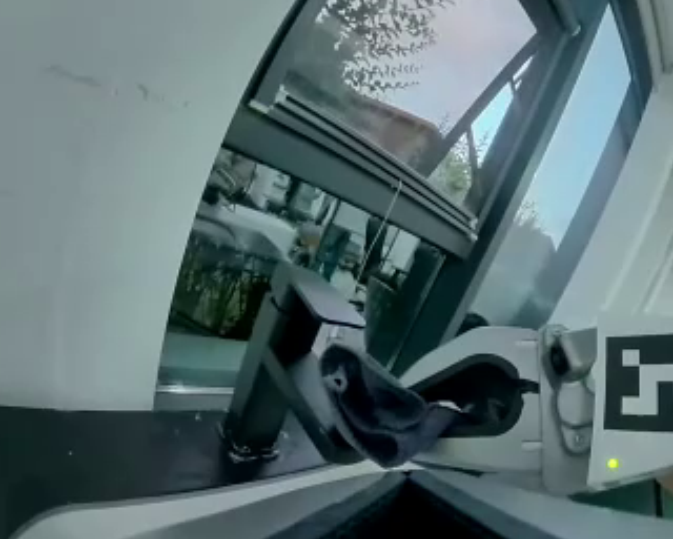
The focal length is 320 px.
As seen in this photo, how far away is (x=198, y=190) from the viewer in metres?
0.278

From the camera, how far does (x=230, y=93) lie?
0.856 ft

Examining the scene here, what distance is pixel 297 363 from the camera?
247 millimetres

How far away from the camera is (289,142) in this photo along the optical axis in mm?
575

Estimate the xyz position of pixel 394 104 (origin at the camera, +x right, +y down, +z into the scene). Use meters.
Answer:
(0.119, -0.378, 0.688)

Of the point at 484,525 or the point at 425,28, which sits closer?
the point at 484,525

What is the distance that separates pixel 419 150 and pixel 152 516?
2.722 ft

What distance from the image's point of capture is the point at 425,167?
797mm

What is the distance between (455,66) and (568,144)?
0.806 meters

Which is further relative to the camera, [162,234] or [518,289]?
[518,289]

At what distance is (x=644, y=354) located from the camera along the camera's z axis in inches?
4.20

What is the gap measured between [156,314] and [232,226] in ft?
1.650

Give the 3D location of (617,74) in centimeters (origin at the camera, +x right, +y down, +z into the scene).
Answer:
(136.5, -108.6, 114.6)

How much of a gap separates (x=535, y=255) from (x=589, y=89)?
82.7cm

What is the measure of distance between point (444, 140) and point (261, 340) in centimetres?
74.5

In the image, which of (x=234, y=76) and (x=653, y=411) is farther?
(x=234, y=76)

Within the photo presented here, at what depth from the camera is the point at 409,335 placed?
41.33 inches

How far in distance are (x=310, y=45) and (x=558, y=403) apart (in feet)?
2.197

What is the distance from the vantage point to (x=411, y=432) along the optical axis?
0.510ft

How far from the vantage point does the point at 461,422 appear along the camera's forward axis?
6.94 inches

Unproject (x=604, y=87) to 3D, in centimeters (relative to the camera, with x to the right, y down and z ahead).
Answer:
(122.7, -94.9, 112.1)

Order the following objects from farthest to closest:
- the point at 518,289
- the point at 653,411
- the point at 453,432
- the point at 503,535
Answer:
the point at 518,289 > the point at 453,432 > the point at 653,411 > the point at 503,535

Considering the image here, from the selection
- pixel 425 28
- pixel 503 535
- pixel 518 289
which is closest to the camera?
pixel 503 535
